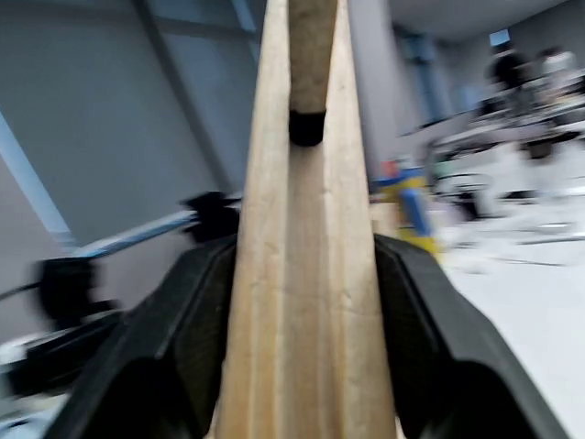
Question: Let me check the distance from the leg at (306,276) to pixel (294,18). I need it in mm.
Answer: 62 mm

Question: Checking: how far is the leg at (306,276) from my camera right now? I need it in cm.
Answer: 7.4 cm

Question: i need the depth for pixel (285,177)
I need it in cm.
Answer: 8.7 cm

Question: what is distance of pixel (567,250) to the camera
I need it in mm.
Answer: 463 mm

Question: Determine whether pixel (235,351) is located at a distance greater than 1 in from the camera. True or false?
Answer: true

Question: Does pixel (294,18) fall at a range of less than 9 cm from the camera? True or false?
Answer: true

